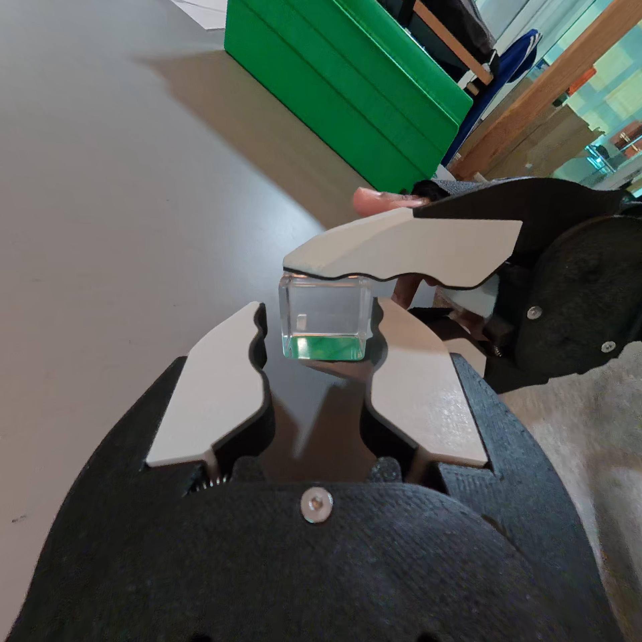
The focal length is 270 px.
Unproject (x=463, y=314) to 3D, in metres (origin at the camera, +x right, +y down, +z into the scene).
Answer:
(0.078, -0.004, 0.147)

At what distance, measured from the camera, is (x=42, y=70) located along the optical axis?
0.183 metres

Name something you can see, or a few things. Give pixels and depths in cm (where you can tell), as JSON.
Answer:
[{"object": "clear cube", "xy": [324, 318]}, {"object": "green bin", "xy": [347, 83], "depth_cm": 27.8}]

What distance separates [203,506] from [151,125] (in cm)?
26.7

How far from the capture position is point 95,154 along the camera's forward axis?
174 mm

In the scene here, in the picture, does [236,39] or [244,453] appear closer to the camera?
[244,453]

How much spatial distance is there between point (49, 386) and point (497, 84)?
200.1 cm

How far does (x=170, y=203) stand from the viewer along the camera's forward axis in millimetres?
185

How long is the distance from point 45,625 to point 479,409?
0.092 m

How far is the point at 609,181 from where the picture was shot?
2882mm

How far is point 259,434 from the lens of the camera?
0.072 metres

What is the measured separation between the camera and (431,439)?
0.214 ft

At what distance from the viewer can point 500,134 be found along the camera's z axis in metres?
2.119

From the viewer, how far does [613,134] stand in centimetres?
388.5

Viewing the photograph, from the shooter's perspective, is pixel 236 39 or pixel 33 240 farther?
pixel 236 39

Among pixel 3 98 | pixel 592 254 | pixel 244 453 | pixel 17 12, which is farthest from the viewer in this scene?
pixel 17 12

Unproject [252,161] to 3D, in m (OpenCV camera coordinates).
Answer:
(-0.063, -0.148, 0.250)

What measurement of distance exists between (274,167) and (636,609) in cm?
37.5
